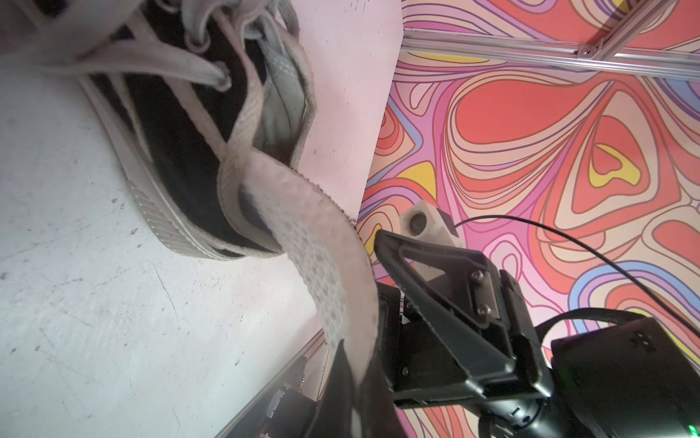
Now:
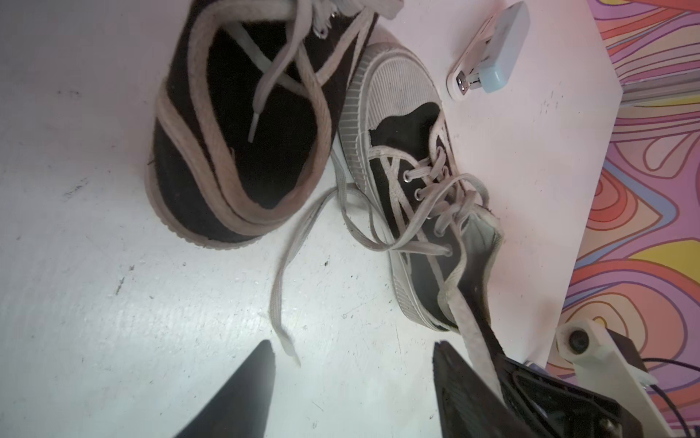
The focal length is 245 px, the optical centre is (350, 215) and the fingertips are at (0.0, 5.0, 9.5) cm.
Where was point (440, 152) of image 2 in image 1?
out of view
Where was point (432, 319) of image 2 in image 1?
[213, 241]
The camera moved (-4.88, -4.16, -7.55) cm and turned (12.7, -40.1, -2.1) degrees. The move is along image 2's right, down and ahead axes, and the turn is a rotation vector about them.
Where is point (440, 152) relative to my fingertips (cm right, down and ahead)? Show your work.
Match in image 1: out of view, so can't triangulate
Estimated depth ~ 20.9 cm
Right of the camera ~ 7.8 cm
Down from the camera ~ -5.0 cm
From the fingertips = (right, down, depth) - fingertips = (7.8, -5.0, 20.9) - (0.0, 5.0, 9.5) = (7.8, -10.0, 11.4) cm
Between the fingers? no
